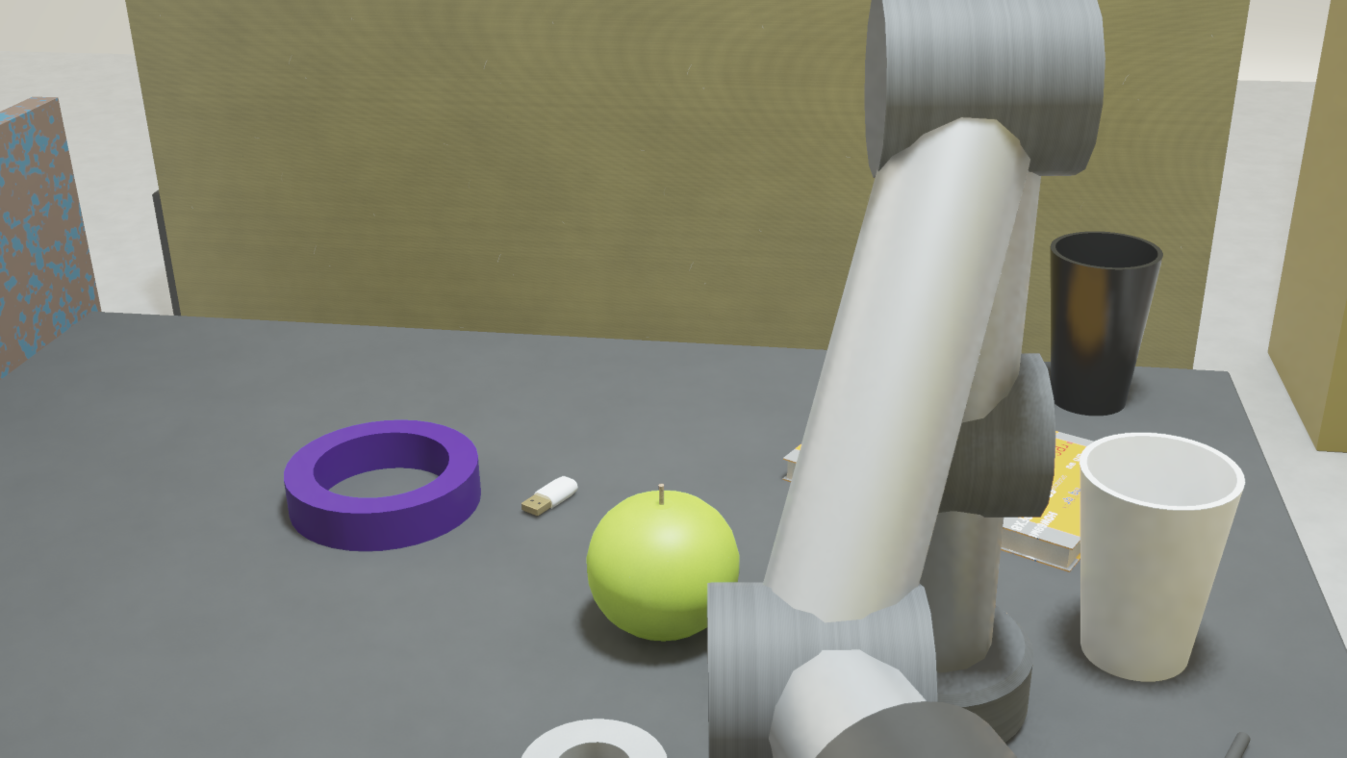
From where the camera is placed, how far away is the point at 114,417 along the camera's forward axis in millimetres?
924

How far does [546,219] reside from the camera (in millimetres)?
1166

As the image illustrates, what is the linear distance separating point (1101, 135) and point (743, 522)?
465mm

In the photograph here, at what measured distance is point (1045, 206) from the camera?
3.591 ft

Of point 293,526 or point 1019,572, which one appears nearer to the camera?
point 1019,572

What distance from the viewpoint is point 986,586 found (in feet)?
1.992

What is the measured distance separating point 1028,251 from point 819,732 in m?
0.206

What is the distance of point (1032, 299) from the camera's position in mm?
1128

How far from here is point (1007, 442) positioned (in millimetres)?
563

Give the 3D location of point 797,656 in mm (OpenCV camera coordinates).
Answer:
(40, 90, 470)

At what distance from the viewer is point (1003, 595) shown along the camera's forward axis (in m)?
0.729

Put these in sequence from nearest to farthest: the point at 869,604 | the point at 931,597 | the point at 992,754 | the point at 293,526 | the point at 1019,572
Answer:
the point at 992,754
the point at 869,604
the point at 931,597
the point at 1019,572
the point at 293,526

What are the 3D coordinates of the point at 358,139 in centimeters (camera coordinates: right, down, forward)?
(-25.4, -19.3, 116.2)

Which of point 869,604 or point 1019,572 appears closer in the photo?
point 869,604

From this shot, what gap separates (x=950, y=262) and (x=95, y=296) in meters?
0.800

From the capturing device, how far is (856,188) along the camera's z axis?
3.649 feet

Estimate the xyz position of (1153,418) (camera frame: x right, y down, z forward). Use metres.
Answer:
(0.300, 0.025, 0.901)

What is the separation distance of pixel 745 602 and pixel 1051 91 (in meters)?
0.203

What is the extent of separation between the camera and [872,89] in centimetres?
53.4

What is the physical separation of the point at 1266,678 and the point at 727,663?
326mm

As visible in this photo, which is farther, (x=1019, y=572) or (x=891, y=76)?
(x=1019, y=572)

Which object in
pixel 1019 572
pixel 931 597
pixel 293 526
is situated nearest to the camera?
pixel 931 597
